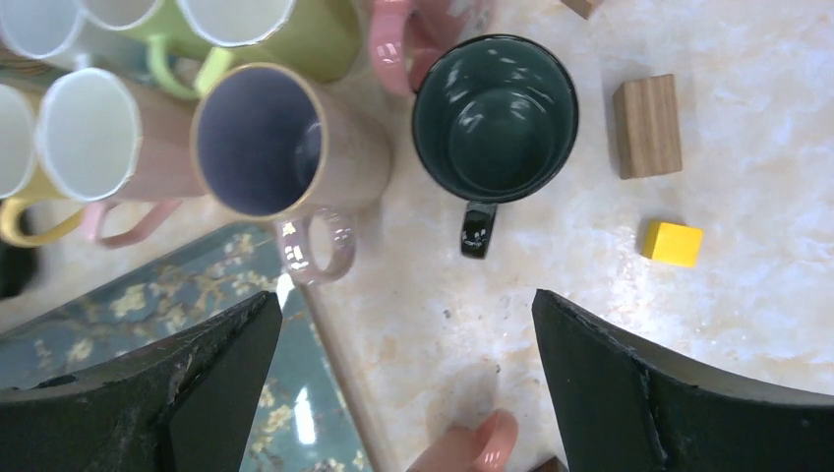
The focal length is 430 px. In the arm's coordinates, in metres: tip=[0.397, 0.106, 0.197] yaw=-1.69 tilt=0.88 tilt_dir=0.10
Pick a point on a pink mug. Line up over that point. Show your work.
Pink mug: pixel (427, 24)
Going straight down, the gripper lands at: (469, 262)
Error right in the image ~ -0.015 m
Error up in the image ~ 0.142 m
Image right, in the arm's axes = (cos(yaw), sin(yaw)) = (cos(-1.69), sin(-1.69)) = (-0.119, -0.993)
Image up, in the arm's axes = (-sin(yaw), cos(yaw)) = (0.993, -0.119)
Move = error right * image right + error up * image up = -0.015 * (-0.119, -0.993) + 0.142 * (0.993, -0.119) = (0.143, -0.002) m
Goal = tip + move = (0.397, 0.106) + (0.143, -0.002) = (0.540, 0.104) m
Length of the move = sqrt(0.143**2 + (-0.002)**2) = 0.143 m
Lined up to begin with (within 0.02 m)? 0.143 >= 0.02, so no
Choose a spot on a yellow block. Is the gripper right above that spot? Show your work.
Yellow block: pixel (673, 240)
Going straight down, the gripper lands at: (469, 262)
Error right in the image ~ 0.133 m
Error up in the image ~ 0.019 m
Image right, in the arm's axes = (cos(yaw), sin(yaw)) = (cos(-1.69), sin(-1.69)) = (-0.119, -0.993)
Image up, in the arm's axes = (-sin(yaw), cos(yaw)) = (0.993, -0.119)
Move = error right * image right + error up * image up = 0.133 * (-0.119, -0.993) + 0.019 * (0.993, -0.119) = (0.003, -0.134) m
Goal = tip + move = (0.397, 0.106) + (0.003, -0.134) = (0.400, -0.028) m
Length of the move = sqrt(0.003**2 + (-0.134)**2) = 0.134 m
Lined up (within 0.02 m)? 0.134 >= 0.02, so no
